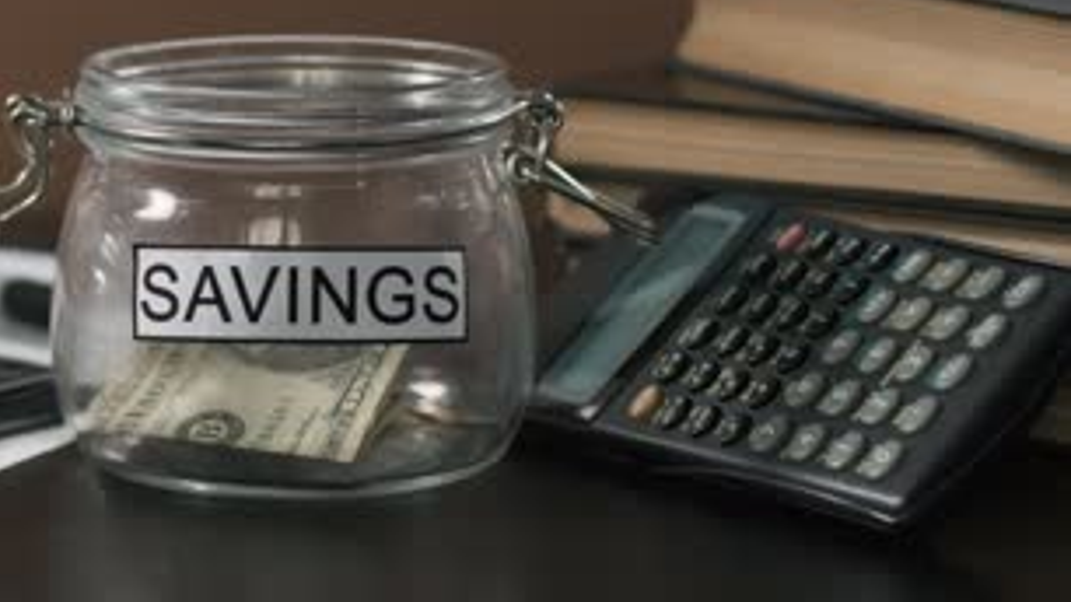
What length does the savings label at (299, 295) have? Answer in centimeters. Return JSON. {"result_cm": 6.8}
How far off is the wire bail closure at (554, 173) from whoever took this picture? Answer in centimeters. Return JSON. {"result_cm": 86.7}
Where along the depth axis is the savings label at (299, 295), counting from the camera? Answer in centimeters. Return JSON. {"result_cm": 81.8}
